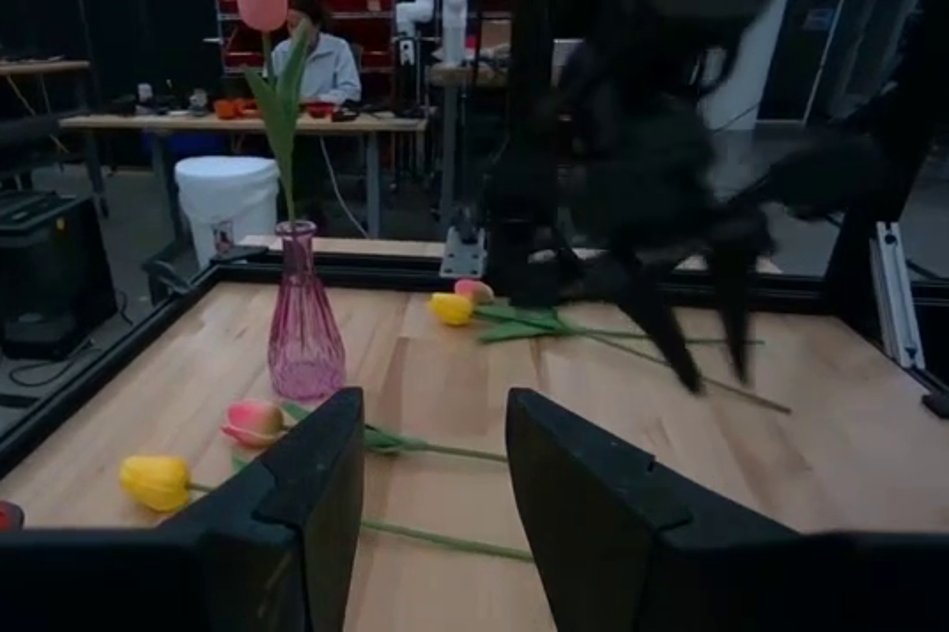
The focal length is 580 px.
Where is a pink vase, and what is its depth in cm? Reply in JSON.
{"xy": [307, 347], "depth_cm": 48.5}
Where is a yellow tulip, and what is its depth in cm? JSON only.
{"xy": [153, 475], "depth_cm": 37.2}
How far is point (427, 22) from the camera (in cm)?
237.2
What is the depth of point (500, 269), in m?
0.676
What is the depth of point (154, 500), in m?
0.374
